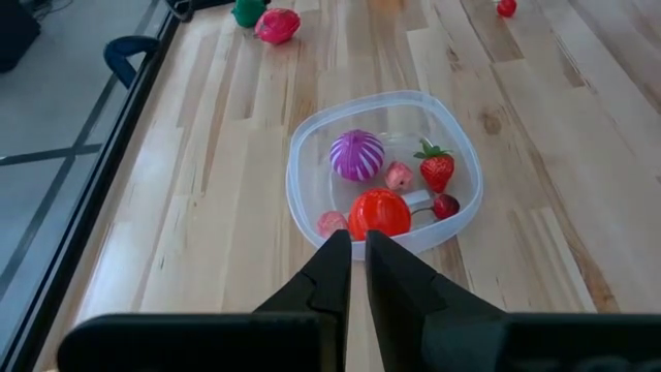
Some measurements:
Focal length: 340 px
If each had a box made to fit it snugly and you swapped their boxes, which would rattle around loosely, the purple-and-white striped toy or the pink toy fruit @ (398, 174)?
Answer:
the pink toy fruit
Is the pink toy fruit @ (398, 174) more likely than the purple-and-white striped toy to fit entirely within the robot hand?
Answer:
yes
After turning this image 90 degrees to the right, is the strawberry @ (437, 165) in the top or bottom half?
Answer:
bottom
To make the centring error on the strawberry @ (437, 165) worse, should the camera be rotated right or left?
Answer:
left
